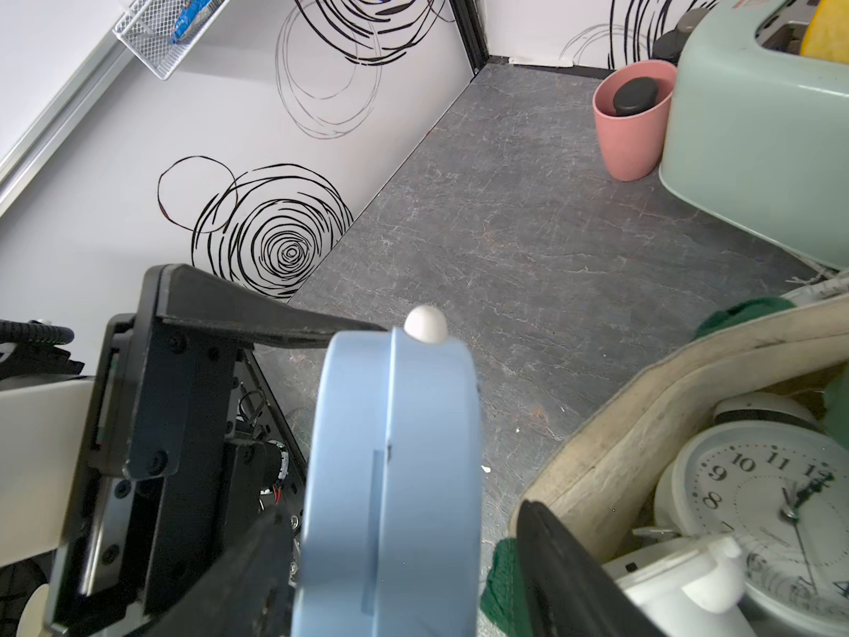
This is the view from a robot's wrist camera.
**Question:** Is the white clock at x=808, y=512 left or right of the robot hand?
**Answer:** Compared with the jaws, the white clock at x=808, y=512 is off to the right.

**Question:** Give the depth of the white clock at x=808, y=512 relative to the camera.
**Answer:** The distance between the lens and the white clock at x=808, y=512 is 192 mm.

